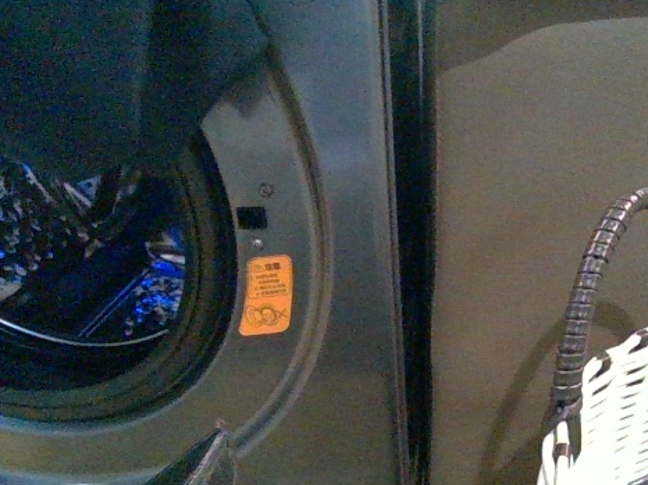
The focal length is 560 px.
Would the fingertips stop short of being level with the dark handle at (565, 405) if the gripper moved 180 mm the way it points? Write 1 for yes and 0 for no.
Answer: 0
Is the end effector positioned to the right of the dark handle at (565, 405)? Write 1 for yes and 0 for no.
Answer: 0
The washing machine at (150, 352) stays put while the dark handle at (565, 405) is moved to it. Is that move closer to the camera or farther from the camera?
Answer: farther
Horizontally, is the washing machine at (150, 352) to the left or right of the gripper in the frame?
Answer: left
